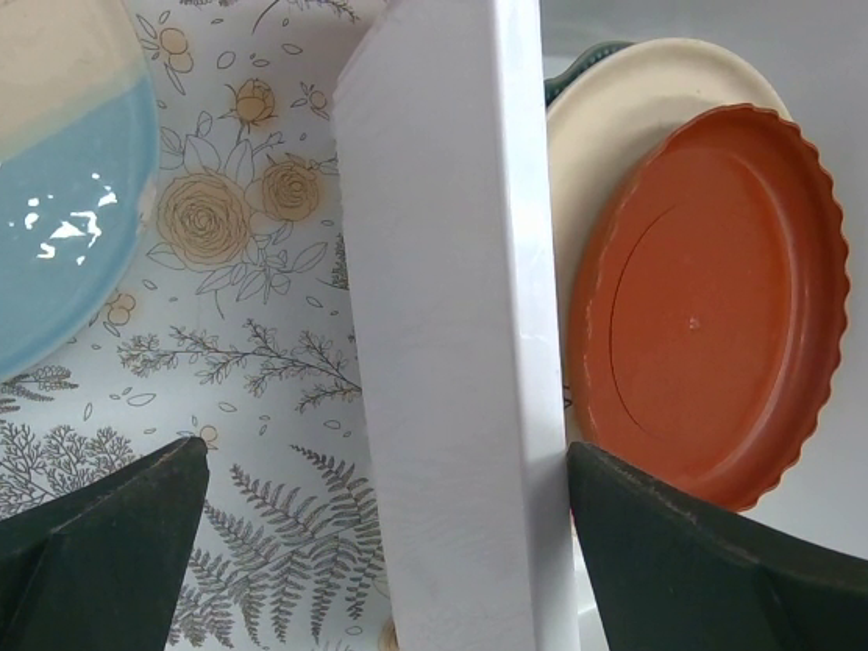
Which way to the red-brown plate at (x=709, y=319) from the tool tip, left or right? Right.
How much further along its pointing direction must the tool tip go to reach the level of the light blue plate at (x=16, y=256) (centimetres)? 9.9 cm.
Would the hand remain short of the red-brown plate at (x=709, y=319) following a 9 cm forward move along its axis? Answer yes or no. Yes.
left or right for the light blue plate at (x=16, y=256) Left.
